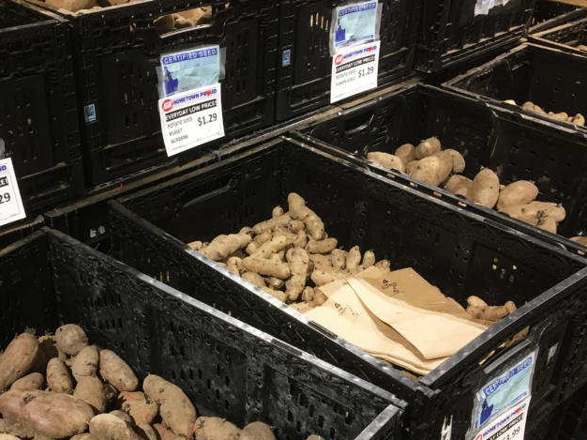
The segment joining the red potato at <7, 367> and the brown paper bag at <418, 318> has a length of 0.49 meters.
